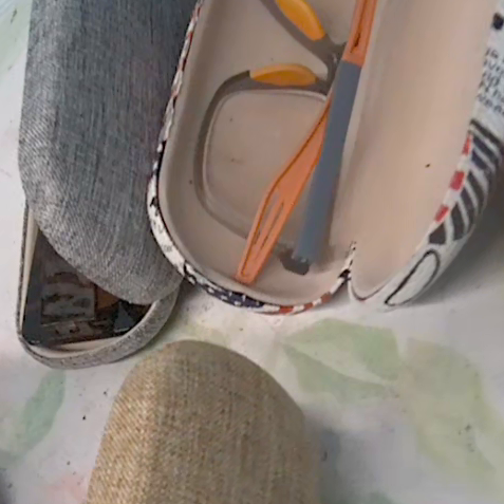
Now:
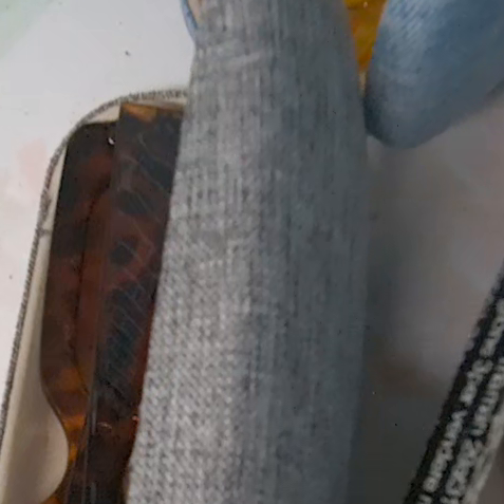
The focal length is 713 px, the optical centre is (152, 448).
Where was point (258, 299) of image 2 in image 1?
out of view
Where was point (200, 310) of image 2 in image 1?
out of view
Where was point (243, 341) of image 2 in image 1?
out of view
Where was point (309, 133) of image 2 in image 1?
out of view
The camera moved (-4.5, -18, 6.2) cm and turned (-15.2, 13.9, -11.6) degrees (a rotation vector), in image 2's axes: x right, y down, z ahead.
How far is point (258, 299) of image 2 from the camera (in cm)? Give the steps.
Match in image 1: out of view, so can't triangulate
Depth by eye ≈ 9.2 cm
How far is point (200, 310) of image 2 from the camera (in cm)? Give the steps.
Match in image 1: out of view, so can't triangulate
Depth by eye ≈ 9.3 cm
